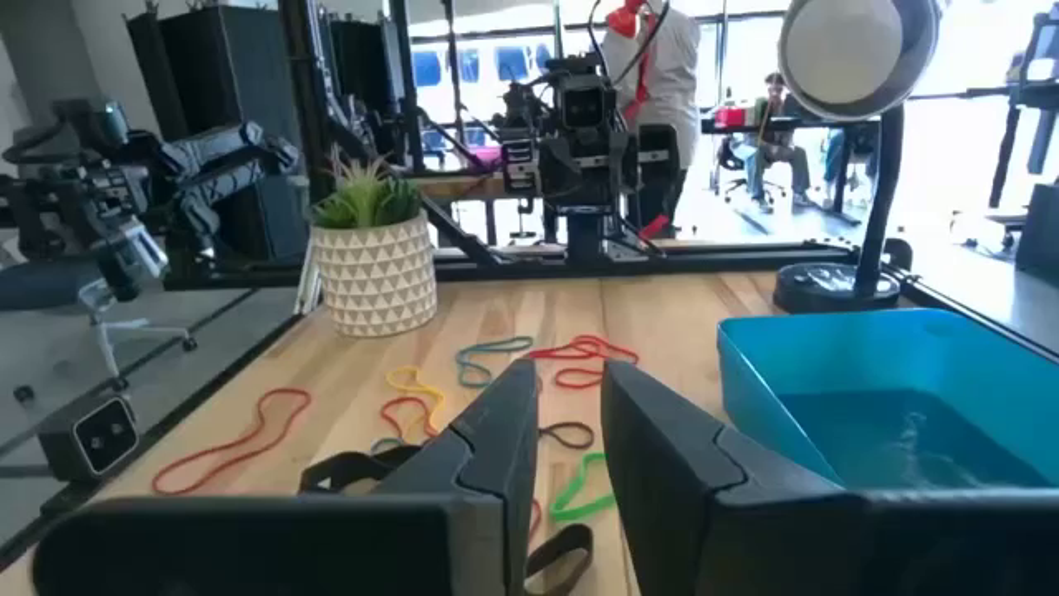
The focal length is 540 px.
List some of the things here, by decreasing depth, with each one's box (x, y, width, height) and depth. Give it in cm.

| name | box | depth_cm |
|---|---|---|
| office chair | [710, 136, 76, 68] | 465.8 |
| office chair | [0, 255, 197, 136] | 224.3 |
| potted green plant | [311, 159, 126, 179] | 57.2 |
| red rubber band | [525, 334, 114, 55] | 55.4 |
| blue rubber band | [455, 336, 78, 53] | 52.5 |
| white round lamp | [774, 0, 168, 313] | 46.0 |
| blue plastic bin | [718, 310, 341, 178] | 42.6 |
| black rubber band | [299, 445, 121, 48] | 35.6 |
| green rubber band | [549, 452, 67, 70] | 33.5 |
| black rubber band | [525, 523, 69, 73] | 30.3 |

